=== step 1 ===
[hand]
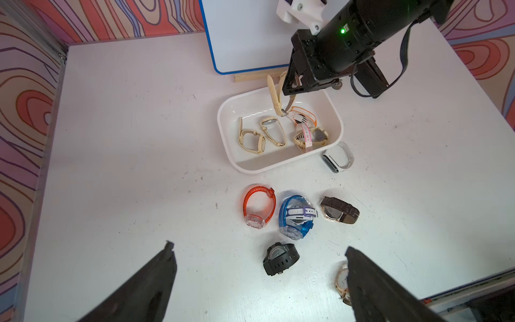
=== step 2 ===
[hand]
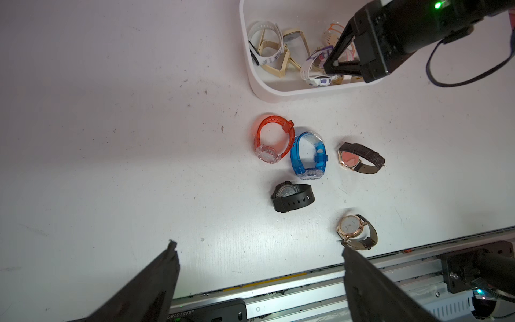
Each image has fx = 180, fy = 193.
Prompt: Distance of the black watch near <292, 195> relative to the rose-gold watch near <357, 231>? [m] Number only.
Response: 0.13

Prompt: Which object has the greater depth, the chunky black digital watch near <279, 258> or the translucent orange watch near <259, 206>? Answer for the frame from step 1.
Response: translucent orange watch

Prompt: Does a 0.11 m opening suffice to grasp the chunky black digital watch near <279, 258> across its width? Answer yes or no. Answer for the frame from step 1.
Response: yes

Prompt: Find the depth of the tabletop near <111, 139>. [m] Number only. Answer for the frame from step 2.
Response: 0.26

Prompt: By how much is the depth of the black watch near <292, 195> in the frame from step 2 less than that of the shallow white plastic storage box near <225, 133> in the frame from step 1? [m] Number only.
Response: 0.13

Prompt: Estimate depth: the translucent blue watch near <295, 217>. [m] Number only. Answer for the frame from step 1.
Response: 0.33

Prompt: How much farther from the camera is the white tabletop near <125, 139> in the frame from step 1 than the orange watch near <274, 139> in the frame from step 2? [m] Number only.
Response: 0.09

